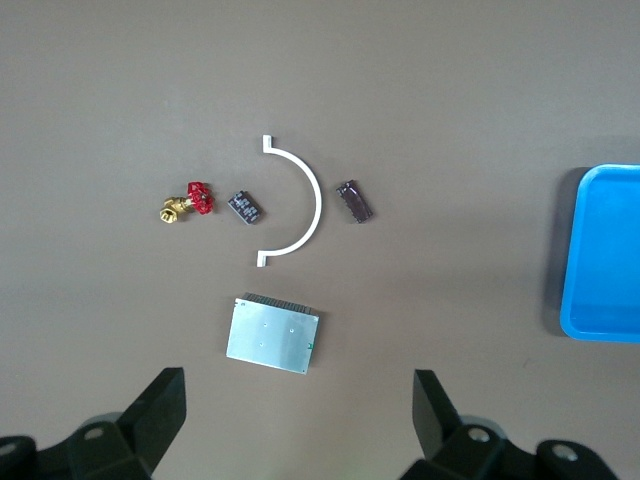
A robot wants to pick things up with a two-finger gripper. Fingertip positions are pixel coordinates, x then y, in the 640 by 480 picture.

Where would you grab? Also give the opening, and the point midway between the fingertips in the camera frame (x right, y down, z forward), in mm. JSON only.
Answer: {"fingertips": [[235, 217], [258, 196]], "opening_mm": 49, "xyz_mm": [-117, -57, 598]}

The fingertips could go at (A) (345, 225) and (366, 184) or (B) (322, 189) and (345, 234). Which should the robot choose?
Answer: A

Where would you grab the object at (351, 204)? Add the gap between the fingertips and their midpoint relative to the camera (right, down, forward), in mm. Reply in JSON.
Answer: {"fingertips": [[342, 210], [367, 193]], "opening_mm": 46, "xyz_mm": [48, -65, 591]}

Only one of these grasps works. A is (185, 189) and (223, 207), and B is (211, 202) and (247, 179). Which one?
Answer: A

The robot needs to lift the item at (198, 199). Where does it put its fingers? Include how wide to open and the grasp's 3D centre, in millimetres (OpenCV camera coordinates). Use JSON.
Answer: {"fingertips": [[185, 203], [222, 189]], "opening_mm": 63, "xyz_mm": [-183, -73, 593]}

